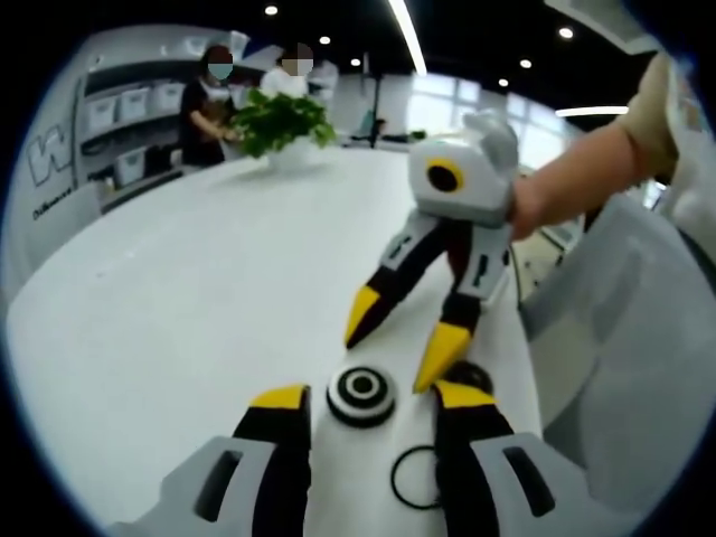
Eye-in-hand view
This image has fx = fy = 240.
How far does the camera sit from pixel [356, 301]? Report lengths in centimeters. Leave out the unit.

18.2

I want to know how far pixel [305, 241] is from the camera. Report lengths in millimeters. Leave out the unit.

324

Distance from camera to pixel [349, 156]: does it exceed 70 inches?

nope

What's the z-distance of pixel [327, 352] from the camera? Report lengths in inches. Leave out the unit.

7.0

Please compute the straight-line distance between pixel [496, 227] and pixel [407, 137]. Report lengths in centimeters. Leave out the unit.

394.1

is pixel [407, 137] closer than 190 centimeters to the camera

nope

